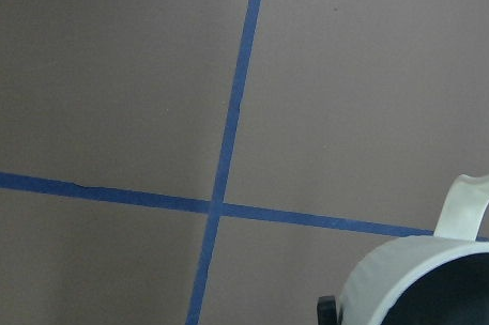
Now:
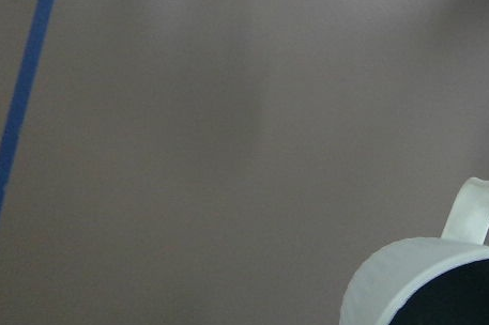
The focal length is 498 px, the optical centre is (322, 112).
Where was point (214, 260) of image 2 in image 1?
out of view
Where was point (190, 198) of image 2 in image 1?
out of view
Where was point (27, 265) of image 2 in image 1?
out of view
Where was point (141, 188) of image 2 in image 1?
out of view
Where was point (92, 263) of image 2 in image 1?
out of view
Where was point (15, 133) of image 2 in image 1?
out of view
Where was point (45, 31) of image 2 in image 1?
out of view
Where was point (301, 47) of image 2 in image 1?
out of view
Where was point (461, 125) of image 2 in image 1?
out of view
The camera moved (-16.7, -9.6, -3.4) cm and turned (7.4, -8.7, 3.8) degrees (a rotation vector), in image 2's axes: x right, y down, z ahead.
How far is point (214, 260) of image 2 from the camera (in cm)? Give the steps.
Same point in image 1: out of view, so can't triangulate
Depth ~ 36.1 cm
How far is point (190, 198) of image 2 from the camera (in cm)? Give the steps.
Same point in image 1: out of view, so can't triangulate
Depth ~ 36.2 cm
